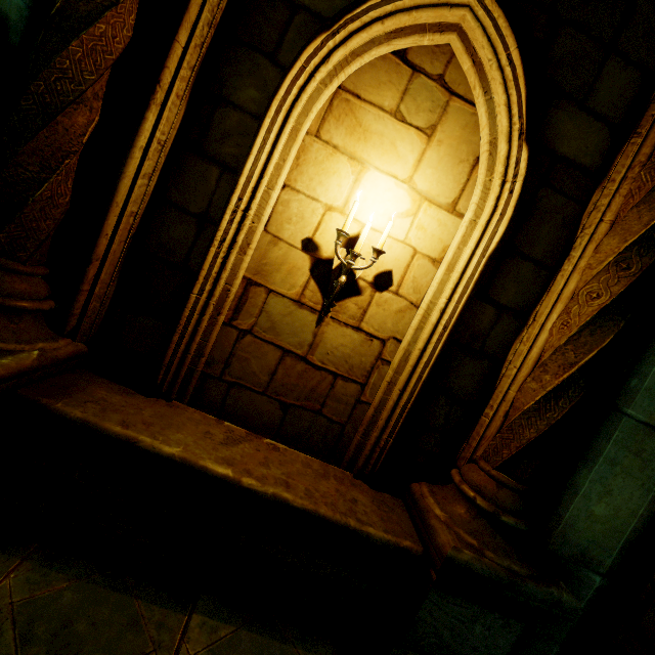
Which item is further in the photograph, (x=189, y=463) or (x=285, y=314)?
(x=285, y=314)

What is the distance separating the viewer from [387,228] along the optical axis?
2.75m

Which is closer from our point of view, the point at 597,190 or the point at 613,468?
the point at 613,468

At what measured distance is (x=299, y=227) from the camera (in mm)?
2871

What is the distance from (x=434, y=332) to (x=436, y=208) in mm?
1107

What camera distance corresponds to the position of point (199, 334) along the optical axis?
274 centimetres

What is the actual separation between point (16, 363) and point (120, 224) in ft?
3.84

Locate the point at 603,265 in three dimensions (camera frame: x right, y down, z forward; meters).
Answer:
(2.12, -0.48, 2.52)

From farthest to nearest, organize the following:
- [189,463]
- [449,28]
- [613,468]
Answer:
[449,28]
[613,468]
[189,463]

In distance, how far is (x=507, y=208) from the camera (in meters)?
2.71

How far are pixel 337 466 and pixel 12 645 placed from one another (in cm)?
230

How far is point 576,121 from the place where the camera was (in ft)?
8.79

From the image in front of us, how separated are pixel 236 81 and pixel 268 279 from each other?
153cm

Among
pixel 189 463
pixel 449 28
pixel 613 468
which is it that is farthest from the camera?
pixel 449 28

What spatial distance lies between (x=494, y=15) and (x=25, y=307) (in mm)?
4059

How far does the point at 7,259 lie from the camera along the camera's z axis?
2.23m

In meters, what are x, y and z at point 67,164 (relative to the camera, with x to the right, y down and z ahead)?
(-1.78, -1.12, 2.24)

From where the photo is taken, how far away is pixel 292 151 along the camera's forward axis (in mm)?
2707

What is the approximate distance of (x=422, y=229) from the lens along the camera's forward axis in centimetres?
294

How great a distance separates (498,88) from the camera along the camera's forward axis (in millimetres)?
2619

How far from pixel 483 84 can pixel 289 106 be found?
1626mm

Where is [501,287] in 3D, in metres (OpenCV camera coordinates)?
(1.51, -0.35, 2.83)
